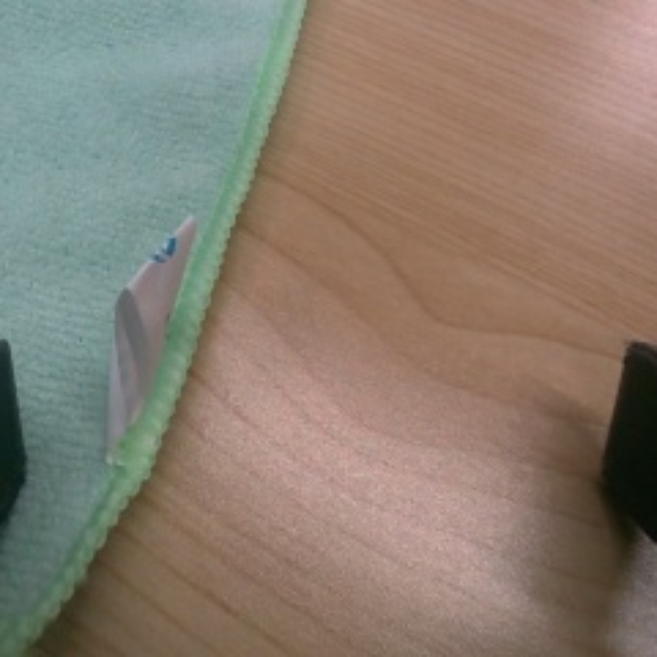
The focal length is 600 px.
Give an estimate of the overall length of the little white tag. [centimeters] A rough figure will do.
About 3 cm.

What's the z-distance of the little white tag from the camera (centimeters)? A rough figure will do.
Approximately 9 cm.

